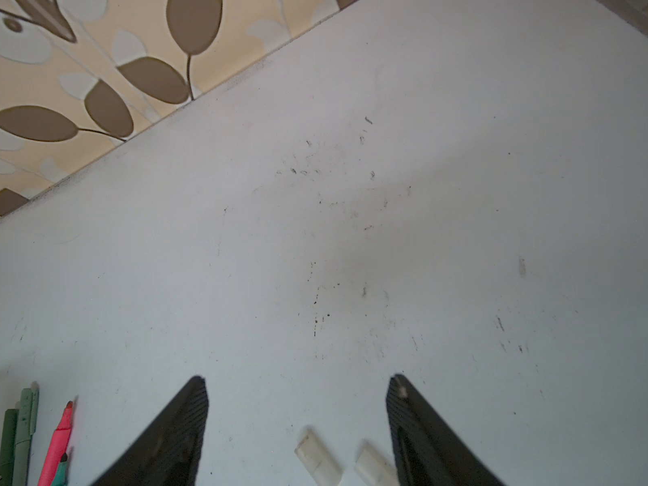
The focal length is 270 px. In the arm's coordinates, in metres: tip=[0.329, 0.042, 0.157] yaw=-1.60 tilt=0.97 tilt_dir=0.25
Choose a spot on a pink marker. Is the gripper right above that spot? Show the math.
Pink marker: pixel (61, 436)
Spot straight below the gripper: (360, 382)
Error right in the image ≈ -0.330 m
Error up in the image ≈ -0.051 m
Image right, in the arm's axes = (cos(yaw), sin(yaw)) = (cos(-1.60), sin(-1.60)) = (-0.029, -1.000)
Image up, in the arm's axes = (-sin(yaw), cos(yaw)) = (1.000, -0.029)
Move = error right · image right + error up · image up = -0.330 · (-0.029, -1.000) + (-0.051) · (1.000, -0.029) = (-0.041, 0.331) m
New position = tip + move = (0.329, 0.042) + (-0.041, 0.331) = (0.288, 0.373) m
Length of the move = √((-0.041)² + 0.331²) = 0.334 m
Lined up (within 0.02 m)? 0.334 ≥ 0.02, so no
